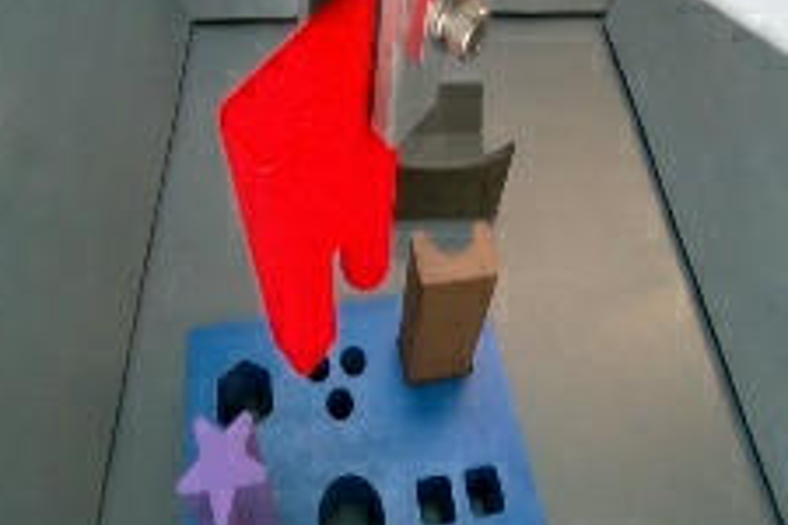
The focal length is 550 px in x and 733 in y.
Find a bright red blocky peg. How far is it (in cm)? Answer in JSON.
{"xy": [313, 180], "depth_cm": 15.1}
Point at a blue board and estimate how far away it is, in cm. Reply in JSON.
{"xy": [429, 495], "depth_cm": 38.1}
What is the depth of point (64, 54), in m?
0.50
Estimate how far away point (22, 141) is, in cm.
44.0
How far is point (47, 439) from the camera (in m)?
0.38
